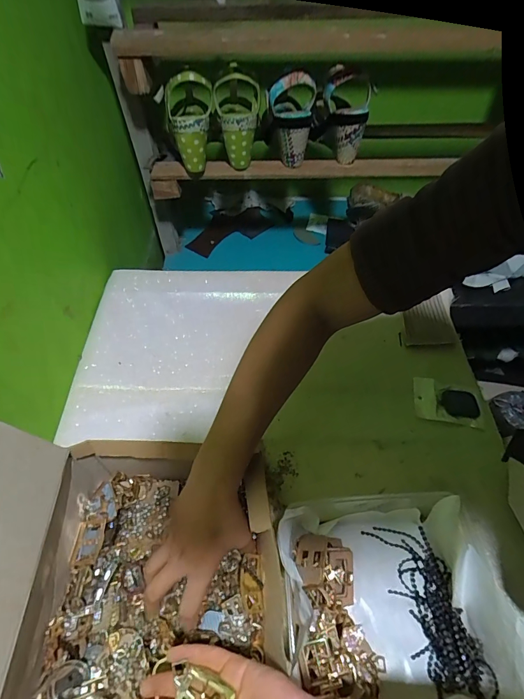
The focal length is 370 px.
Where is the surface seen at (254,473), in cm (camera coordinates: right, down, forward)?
(-0.8, 12.5, 36.7)

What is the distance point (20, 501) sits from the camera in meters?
0.315

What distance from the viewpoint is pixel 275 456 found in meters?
0.483

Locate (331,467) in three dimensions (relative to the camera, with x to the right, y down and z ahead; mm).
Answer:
(91, 155, 480)

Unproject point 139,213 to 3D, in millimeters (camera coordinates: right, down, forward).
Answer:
(-288, -321, 861)

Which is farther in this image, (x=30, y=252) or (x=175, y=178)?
(x=175, y=178)

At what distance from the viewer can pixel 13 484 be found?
1.029 ft

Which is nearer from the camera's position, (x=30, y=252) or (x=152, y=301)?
(x=30, y=252)

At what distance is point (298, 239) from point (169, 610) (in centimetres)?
79.2

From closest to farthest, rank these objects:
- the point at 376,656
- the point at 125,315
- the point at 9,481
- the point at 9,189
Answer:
the point at 9,481
the point at 376,656
the point at 9,189
the point at 125,315

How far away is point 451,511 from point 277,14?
33.40 inches

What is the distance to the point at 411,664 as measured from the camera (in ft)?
1.182

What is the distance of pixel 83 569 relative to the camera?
0.375m

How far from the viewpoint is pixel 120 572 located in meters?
0.382

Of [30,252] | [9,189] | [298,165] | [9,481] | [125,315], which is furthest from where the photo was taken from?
[298,165]

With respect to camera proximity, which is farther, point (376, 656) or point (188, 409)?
point (188, 409)

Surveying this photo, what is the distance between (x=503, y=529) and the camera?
42.9 centimetres

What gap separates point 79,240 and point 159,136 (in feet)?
0.843

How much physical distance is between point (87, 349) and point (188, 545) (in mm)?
359

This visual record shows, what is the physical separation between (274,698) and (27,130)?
72.2cm

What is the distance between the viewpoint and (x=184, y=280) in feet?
2.104

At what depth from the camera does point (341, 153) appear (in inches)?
25.55

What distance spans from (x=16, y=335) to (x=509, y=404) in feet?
4.104
